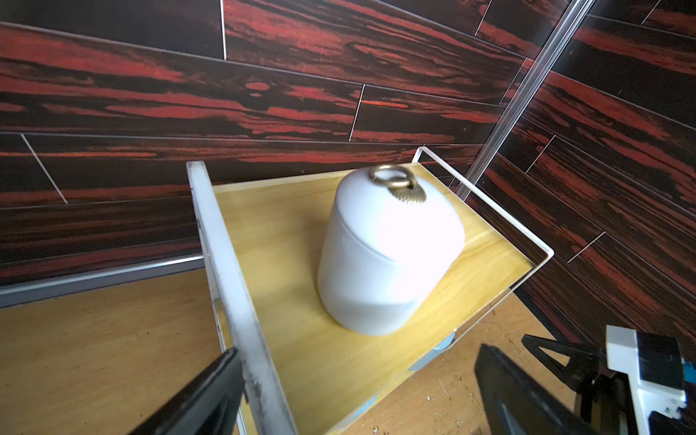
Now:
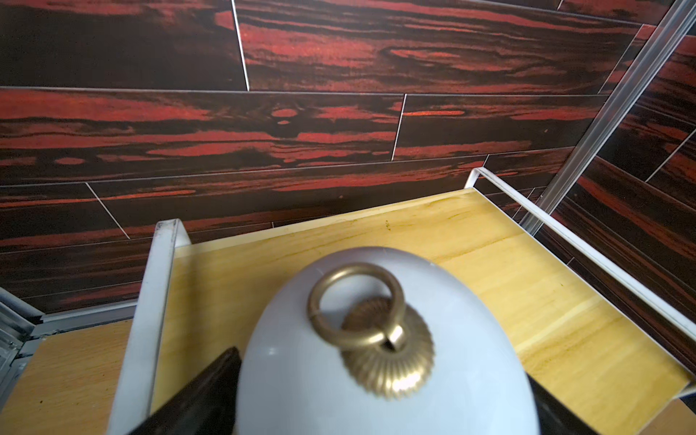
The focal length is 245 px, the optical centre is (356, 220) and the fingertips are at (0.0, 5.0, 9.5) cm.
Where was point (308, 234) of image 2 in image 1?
[304, 184]
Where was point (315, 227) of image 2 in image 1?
[308, 180]
